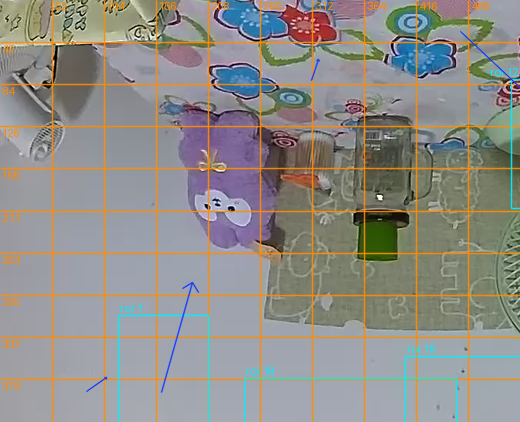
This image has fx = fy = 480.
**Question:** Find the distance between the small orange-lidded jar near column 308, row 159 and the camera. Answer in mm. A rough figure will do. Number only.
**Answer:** 681

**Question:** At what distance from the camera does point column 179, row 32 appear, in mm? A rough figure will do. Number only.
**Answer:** 466

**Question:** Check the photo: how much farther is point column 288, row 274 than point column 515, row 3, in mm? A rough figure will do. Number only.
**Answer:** 418

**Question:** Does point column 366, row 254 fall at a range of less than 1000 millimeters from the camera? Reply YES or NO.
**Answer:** YES

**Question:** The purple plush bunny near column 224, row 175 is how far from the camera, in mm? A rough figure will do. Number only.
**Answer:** 667

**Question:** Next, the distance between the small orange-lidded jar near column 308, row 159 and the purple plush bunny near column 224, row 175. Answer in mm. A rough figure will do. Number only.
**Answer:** 124

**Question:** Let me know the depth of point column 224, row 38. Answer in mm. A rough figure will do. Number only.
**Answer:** 462

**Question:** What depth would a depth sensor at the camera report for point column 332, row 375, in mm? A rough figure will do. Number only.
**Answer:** 693

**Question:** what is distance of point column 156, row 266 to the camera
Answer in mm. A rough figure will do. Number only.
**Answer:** 818

